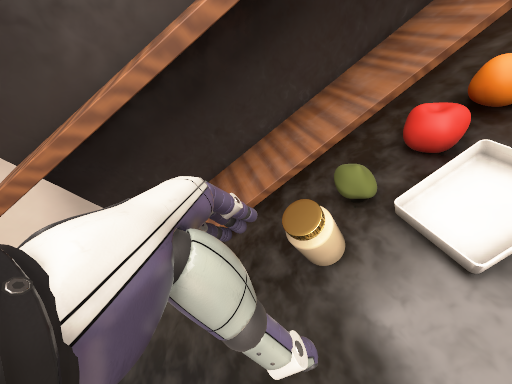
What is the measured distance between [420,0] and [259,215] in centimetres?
70.8

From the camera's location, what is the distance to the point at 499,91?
0.37 metres

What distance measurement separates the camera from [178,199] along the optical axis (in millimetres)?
93

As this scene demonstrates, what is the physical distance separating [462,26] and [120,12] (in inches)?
27.61

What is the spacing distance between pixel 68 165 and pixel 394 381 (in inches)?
28.35

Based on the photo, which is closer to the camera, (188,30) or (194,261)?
(194,261)

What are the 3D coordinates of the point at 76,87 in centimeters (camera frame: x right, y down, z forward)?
(-34.9, -20.3, 40.9)

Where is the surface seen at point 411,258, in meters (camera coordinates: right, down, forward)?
(0.256, 0.109, 0.347)

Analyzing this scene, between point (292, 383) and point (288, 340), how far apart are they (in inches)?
13.16

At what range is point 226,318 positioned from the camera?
0.08 meters

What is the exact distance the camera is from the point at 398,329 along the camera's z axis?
30.9cm

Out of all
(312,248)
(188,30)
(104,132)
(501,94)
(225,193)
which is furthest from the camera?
(104,132)

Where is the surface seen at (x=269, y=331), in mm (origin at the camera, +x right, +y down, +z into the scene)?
(6, 63, 96)

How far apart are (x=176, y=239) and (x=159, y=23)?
48.9cm

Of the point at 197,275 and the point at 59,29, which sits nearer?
the point at 197,275

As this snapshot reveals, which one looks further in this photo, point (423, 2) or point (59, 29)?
point (423, 2)

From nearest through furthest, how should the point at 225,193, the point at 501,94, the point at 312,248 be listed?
the point at 225,193 → the point at 312,248 → the point at 501,94

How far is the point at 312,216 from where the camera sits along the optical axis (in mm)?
335

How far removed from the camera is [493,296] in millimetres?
280

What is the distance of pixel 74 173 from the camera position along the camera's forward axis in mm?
497

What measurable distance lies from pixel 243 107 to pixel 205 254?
531 mm

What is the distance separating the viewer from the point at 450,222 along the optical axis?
0.34 m

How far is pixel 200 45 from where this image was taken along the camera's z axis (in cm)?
44.1
